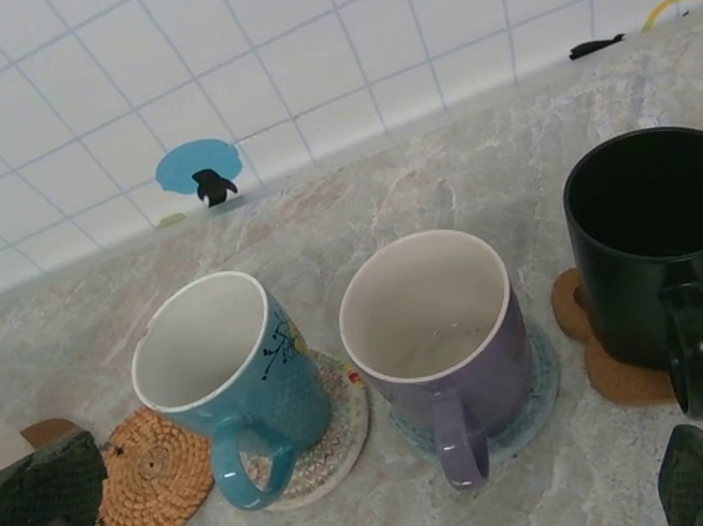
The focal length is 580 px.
### Which lies at a shorter distance from the camera: pixel (x=602, y=224) or pixel (x=560, y=171)? Answer in JSON.
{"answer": "pixel (x=602, y=224)"}

### is pixel (x=643, y=67) behind pixel (x=454, y=501) depth-wise
Answer in JSON.
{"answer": true}

### Calculate the distance from pixel (x=602, y=224) to pixel (x=560, y=171). (Unit: mm) Answer in JSON.
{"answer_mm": 127}

